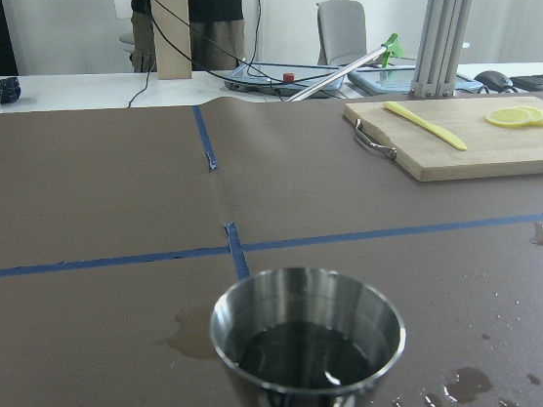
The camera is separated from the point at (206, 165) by 514 mm.
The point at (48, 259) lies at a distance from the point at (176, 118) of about 348 mm.
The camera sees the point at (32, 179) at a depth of 472 mm.
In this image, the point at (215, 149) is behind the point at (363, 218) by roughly 134 mm.
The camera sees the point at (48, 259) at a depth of 351 mm.
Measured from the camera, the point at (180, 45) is 1221 mm away.
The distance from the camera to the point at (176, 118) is 654 mm.
